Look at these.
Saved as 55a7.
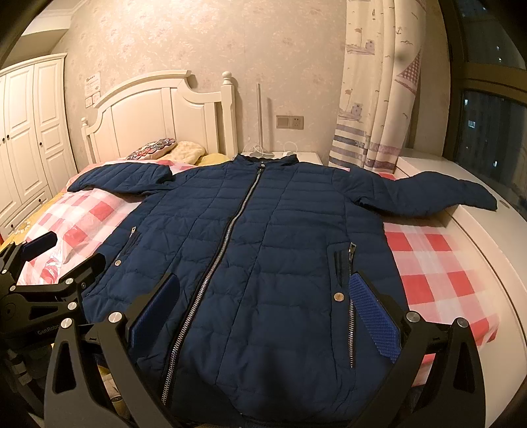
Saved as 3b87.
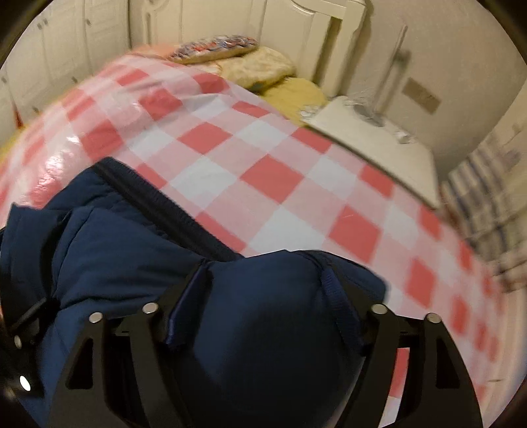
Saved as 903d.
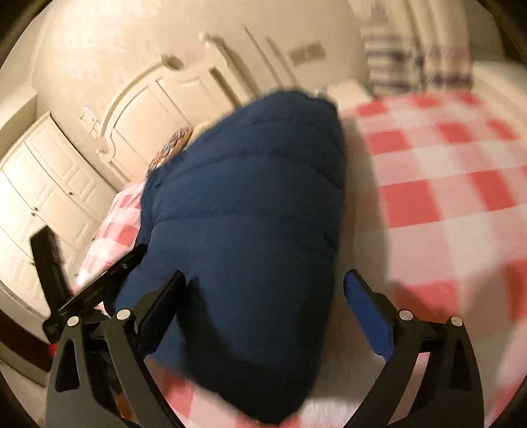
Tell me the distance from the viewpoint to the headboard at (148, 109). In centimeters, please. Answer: 104.7
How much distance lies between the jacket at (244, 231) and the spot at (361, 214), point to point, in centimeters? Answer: 12.2
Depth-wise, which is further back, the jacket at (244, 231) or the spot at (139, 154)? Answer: spot at (139, 154)
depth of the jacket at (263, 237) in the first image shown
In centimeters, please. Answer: 31.4
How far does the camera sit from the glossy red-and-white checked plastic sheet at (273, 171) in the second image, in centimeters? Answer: 23.7
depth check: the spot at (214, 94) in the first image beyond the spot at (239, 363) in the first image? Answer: yes
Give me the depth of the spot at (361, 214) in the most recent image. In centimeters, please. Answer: 17.7
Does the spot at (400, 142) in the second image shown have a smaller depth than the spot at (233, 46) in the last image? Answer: yes
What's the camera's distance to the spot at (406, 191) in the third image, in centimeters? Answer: 16.7
